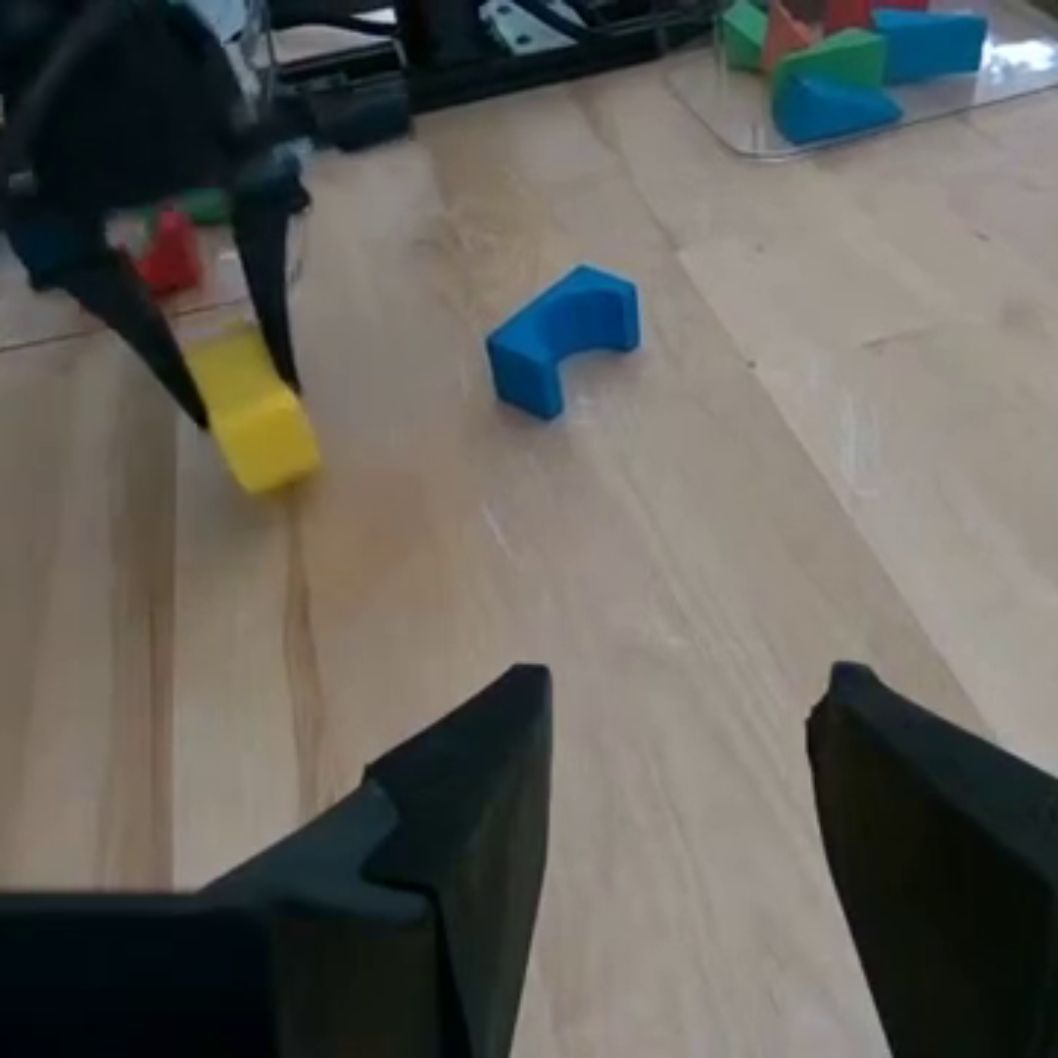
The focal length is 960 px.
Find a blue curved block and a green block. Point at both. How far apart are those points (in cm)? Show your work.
Blue curved block: pixel (580, 318), depth ≈ 39.2 cm
Green block: pixel (841, 60), depth ≈ 50.6 cm
Difference across the image ≈ 21.4 cm
Depth difference = 50.6 - 39.2 = 11.4 cm
Total distance = √(difference across the image² + depth difference²) = √(21.4² + 11.4²) = 24.2 cm
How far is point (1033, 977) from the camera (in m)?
0.06
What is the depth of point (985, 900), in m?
0.07
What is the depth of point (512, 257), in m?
0.46
